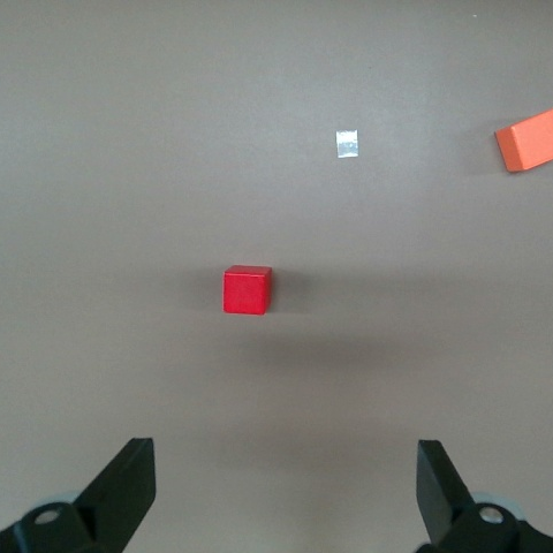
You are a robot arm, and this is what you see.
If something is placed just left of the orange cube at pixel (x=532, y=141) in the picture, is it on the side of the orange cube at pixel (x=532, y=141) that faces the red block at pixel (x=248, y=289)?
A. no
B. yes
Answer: B. yes
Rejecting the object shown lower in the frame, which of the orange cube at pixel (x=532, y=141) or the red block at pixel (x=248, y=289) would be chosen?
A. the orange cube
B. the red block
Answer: A. the orange cube
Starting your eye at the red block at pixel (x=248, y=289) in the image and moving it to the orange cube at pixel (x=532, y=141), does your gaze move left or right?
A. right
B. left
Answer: A. right
